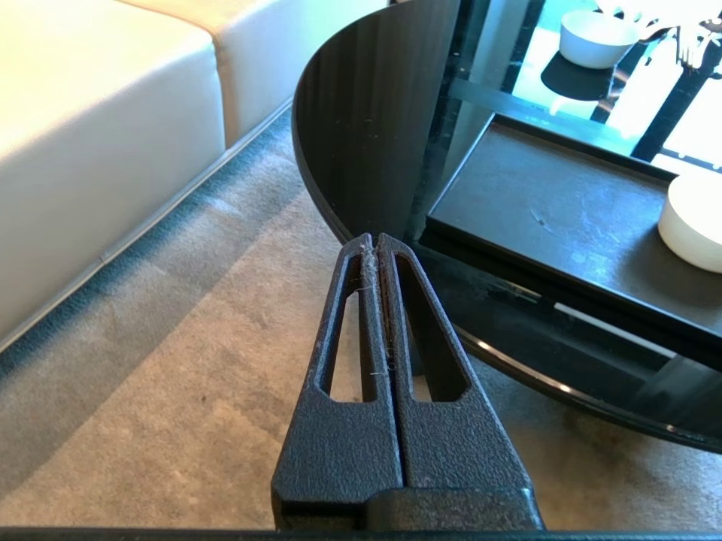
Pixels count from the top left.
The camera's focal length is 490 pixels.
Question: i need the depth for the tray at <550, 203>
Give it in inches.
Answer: Approx. 22.3 inches.

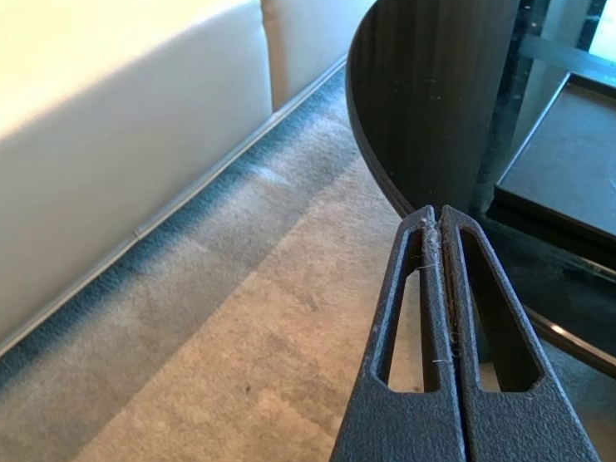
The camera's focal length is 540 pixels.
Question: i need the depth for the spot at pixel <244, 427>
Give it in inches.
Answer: Approx. 32.5 inches.

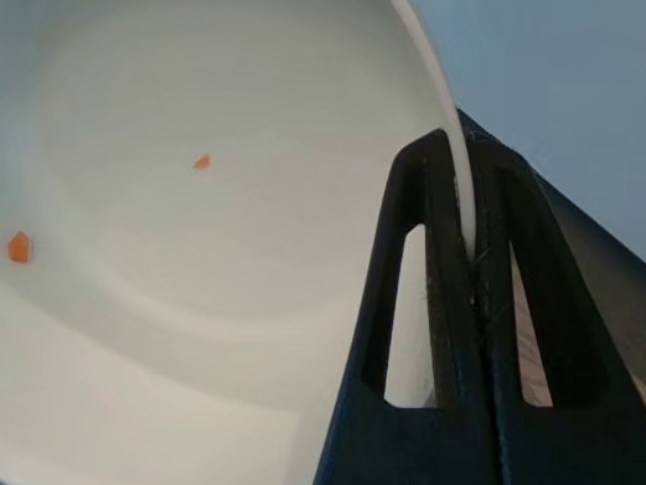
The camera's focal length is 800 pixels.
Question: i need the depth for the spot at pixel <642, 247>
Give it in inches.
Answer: Approx. 30.9 inches.

